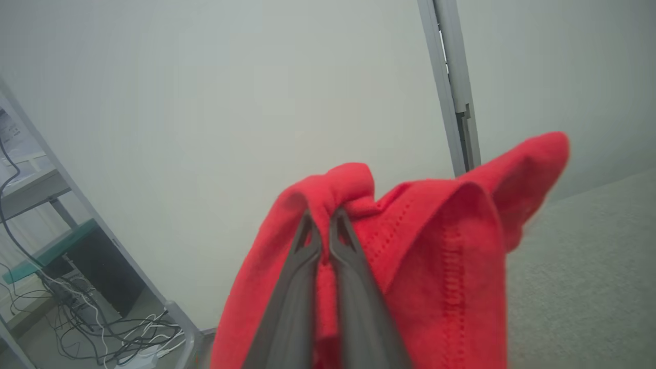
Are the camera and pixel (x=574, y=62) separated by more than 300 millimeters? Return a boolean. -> true
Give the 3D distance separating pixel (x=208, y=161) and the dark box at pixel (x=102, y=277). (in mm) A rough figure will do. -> about 1316 millimeters
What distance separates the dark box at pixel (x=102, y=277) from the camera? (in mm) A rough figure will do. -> about 1360 millimeters
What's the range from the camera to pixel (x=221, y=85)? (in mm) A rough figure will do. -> about 569 millimeters
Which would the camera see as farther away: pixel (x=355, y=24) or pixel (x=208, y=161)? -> pixel (x=208, y=161)
